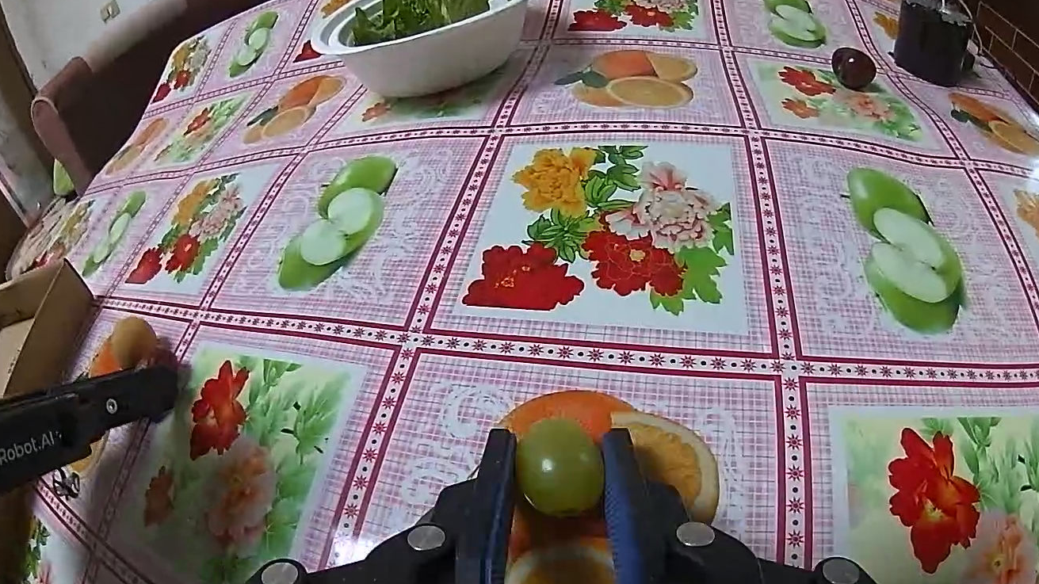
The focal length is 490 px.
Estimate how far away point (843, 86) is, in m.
0.235
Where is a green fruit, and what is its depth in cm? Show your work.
Location: (557, 458)
Opposite edges: (559, 417), (559, 516)
Apparent span = 516 - 417 = 99 px
True span ~ 2.4 cm
Distance = focal length * true span / apparent span = 490 * 2.4 / 99 = 11.9 cm
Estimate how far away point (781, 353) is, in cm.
14.0
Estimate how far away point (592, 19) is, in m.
0.306
